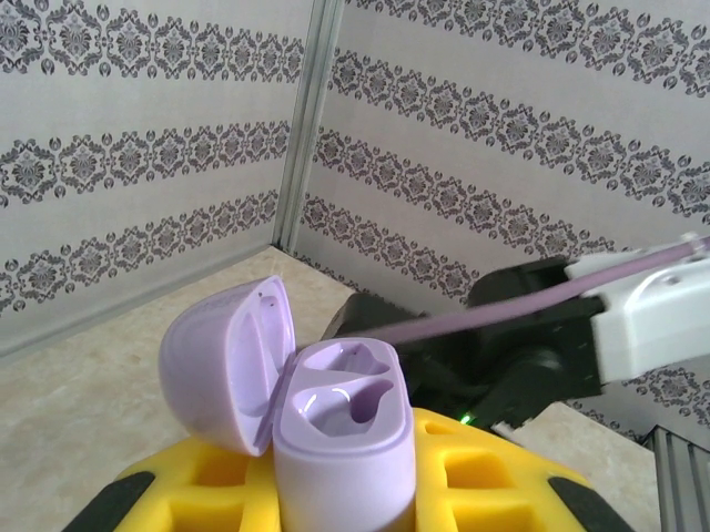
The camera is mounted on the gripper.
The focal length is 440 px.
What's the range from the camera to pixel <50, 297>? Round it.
The depth is 54 cm.
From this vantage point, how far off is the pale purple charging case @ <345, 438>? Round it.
Roughly 6 cm from the viewpoint.
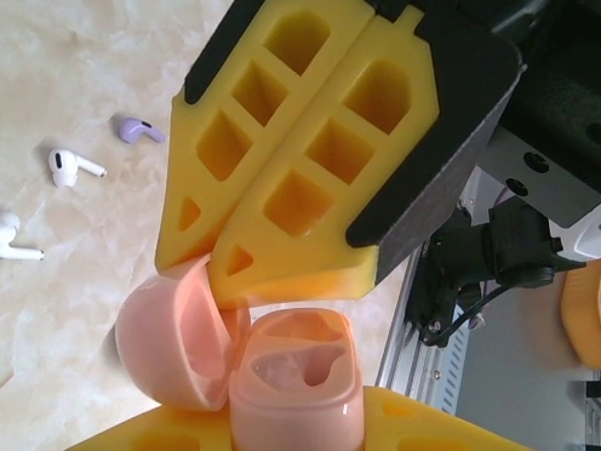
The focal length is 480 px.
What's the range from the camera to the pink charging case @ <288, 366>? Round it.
The depth is 8 cm.
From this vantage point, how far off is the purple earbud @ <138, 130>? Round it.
Roughly 31 cm from the viewpoint.
